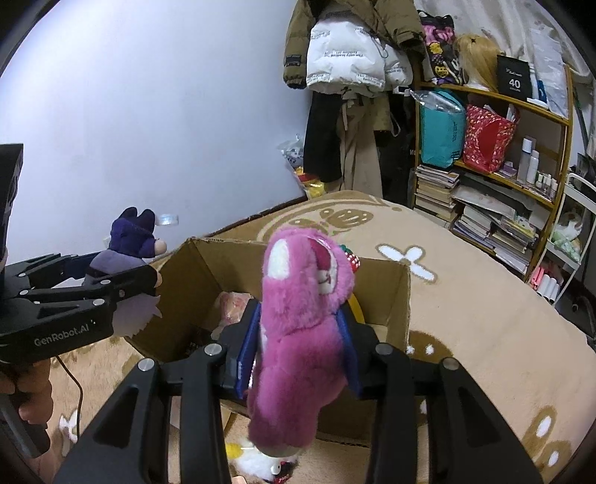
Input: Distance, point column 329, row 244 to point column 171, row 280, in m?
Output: 0.209 m.
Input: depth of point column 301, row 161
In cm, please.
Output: 112.5 cm.
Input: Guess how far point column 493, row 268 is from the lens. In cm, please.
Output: 29.3 cm.
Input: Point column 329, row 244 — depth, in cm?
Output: 11.2 cm.
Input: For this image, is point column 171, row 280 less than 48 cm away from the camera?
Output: Yes.
